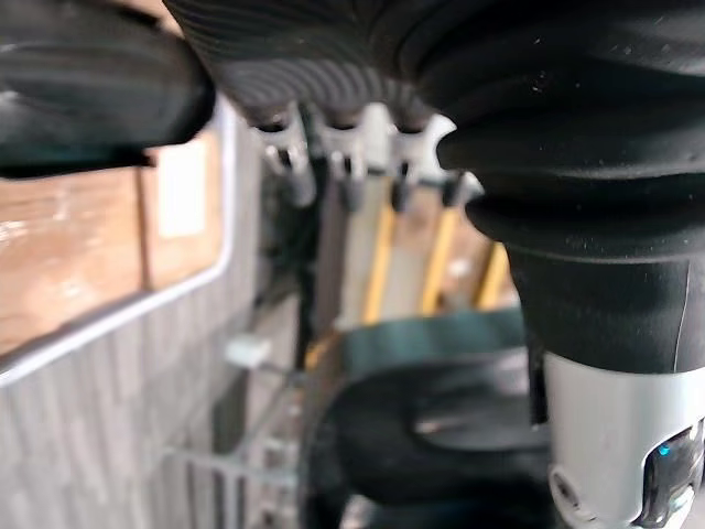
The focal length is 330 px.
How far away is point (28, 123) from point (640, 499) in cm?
39.0

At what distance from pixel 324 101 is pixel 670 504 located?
141mm

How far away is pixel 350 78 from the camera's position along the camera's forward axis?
95mm

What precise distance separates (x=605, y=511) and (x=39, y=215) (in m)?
0.436

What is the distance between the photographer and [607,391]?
73 millimetres

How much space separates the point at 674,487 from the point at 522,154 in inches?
3.35

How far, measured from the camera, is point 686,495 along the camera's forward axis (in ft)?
0.254

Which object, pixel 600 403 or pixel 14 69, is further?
pixel 14 69

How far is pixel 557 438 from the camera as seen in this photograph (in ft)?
0.290

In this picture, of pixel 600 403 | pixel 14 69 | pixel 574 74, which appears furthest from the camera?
pixel 14 69

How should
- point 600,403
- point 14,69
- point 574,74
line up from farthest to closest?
point 14,69 > point 600,403 > point 574,74

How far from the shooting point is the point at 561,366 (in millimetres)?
82

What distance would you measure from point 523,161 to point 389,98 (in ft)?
0.192

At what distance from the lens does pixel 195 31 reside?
3.25 inches

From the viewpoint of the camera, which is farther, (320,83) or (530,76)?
(320,83)

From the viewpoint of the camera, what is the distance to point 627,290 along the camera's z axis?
6.4 centimetres

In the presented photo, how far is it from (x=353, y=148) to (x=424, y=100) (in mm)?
74

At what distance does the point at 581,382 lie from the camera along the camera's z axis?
3.01 inches

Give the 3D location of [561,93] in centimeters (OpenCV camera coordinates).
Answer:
(3.2, -2.9, 5.3)

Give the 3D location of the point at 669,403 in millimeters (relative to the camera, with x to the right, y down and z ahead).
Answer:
(64, 27, 69)

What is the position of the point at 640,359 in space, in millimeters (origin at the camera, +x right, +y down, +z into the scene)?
(57, 17, 68)

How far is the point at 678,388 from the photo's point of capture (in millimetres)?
68
